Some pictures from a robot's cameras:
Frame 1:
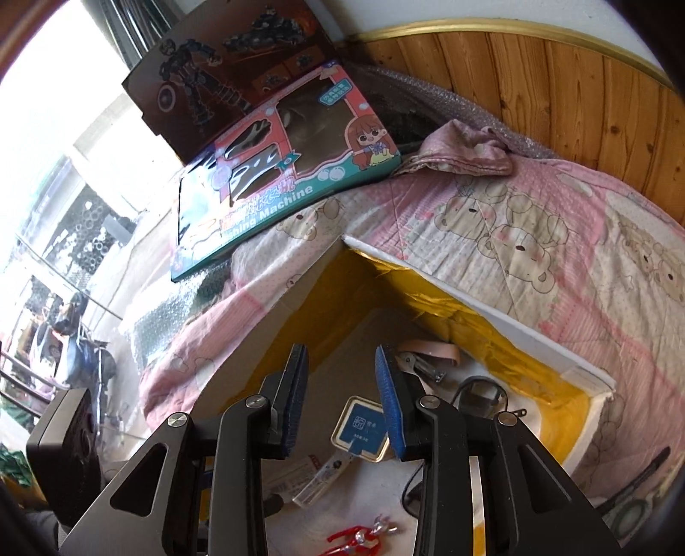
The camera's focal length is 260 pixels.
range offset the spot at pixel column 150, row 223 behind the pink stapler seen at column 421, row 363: 356.4 cm
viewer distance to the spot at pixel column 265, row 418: 7.5 cm
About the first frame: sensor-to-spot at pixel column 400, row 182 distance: 36.0 cm
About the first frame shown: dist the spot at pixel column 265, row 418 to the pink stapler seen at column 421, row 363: 18.3 cm
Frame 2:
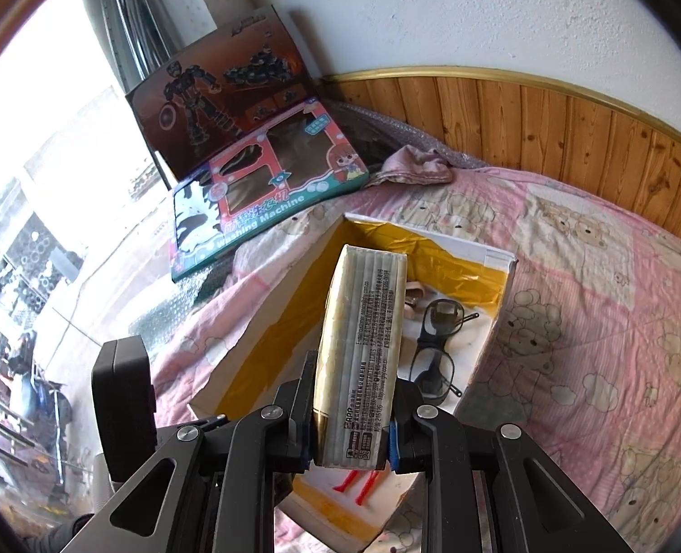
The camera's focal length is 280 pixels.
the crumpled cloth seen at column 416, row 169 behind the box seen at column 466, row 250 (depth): 26.0 cm
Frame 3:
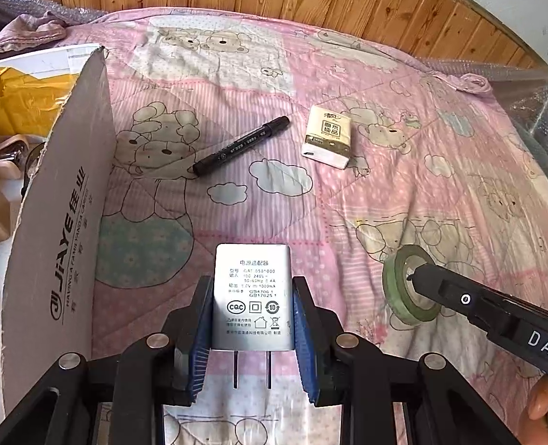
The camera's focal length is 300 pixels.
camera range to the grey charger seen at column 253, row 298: 10.6 cm
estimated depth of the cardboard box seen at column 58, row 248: 13.8 cm
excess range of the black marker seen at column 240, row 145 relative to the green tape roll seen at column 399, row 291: 15.1 cm
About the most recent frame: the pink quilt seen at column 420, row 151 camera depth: 39.8 cm
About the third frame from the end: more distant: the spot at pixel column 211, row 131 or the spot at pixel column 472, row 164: The spot at pixel column 211, row 131
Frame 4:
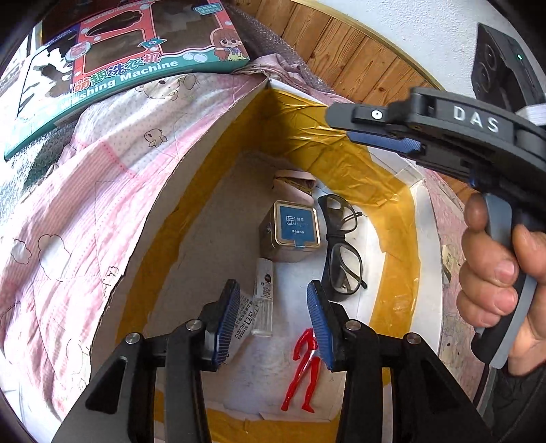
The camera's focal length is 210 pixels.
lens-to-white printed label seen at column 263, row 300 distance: 18.8 cm
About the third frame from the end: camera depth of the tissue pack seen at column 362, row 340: 8.4 cm
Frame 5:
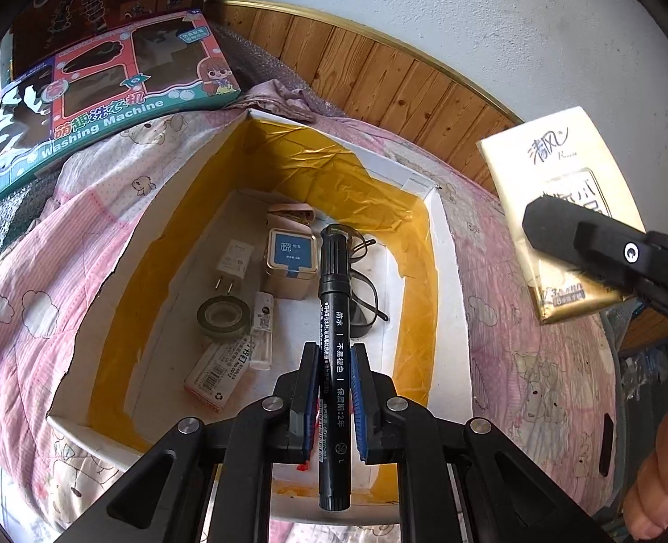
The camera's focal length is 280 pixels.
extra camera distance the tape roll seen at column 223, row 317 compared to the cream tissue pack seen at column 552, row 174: 15.6 cm
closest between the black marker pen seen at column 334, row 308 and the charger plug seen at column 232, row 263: The black marker pen
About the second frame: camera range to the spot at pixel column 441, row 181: 52.3 cm
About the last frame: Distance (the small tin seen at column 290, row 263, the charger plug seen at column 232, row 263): 6.1 cm
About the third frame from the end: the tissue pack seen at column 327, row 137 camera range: 31.9 cm
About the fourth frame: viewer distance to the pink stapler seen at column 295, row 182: 26.2 cm
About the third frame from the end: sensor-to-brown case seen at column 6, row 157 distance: 21.1 cm
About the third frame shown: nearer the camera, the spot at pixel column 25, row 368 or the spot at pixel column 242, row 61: The spot at pixel column 25, row 368
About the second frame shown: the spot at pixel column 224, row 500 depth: 4.0 cm
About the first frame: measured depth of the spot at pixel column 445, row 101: 35.8 cm
